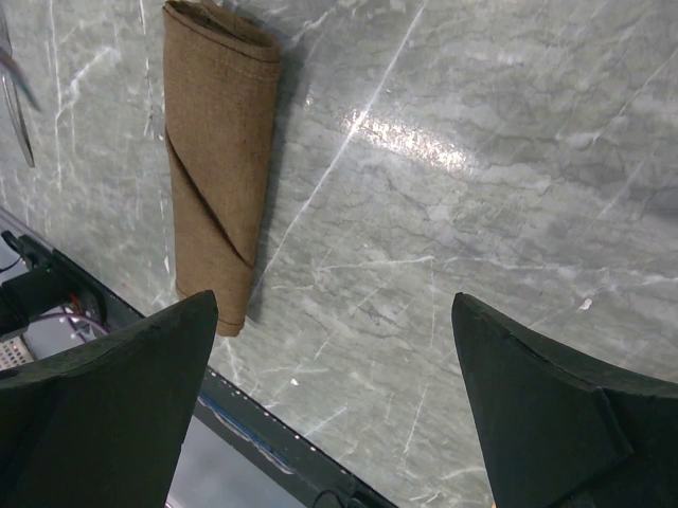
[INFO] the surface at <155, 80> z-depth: 31.8 cm.
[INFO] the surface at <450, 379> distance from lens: 28.1 cm.
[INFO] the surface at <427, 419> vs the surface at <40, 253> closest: The surface at <427, 419>.
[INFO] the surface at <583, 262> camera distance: 20.2 cm.
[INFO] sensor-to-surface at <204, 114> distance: 26.0 cm.
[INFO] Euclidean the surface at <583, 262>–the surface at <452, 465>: 19.8 cm.
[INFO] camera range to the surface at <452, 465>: 31.7 cm.
